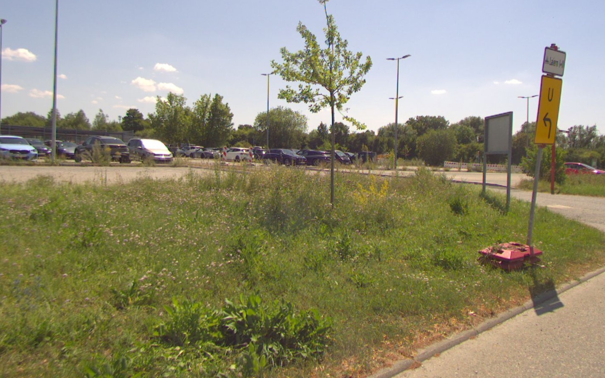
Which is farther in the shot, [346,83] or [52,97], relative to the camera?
[52,97]

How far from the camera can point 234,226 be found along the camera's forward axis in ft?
22.2

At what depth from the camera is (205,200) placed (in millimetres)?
8285

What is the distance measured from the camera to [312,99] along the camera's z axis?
859 centimetres

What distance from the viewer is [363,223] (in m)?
7.66

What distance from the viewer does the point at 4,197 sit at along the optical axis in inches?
275

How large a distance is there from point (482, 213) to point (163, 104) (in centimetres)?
5839

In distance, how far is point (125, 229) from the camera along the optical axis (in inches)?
227

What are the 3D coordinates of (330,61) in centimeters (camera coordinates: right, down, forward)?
(49, -219, 790)

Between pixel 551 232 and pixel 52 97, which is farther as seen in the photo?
pixel 52 97

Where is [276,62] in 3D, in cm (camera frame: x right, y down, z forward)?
(-51, -238, 861)

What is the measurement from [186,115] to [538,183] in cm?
5129

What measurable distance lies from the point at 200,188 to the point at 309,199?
2.24 meters

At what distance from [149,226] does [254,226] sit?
4.77 feet

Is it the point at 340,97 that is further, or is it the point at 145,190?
the point at 340,97

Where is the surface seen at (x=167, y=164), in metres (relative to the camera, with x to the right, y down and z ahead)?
(-7.90, -1.37, 25.91)

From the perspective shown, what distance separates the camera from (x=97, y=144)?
2453 centimetres

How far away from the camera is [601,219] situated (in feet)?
38.9

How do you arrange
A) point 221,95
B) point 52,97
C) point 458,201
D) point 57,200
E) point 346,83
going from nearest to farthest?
1. point 57,200
2. point 346,83
3. point 458,201
4. point 52,97
5. point 221,95

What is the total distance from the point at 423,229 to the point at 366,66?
9.93ft

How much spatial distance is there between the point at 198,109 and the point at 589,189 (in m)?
52.6

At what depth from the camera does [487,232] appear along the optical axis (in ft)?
26.8

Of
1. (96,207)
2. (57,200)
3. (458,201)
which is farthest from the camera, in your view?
(458,201)
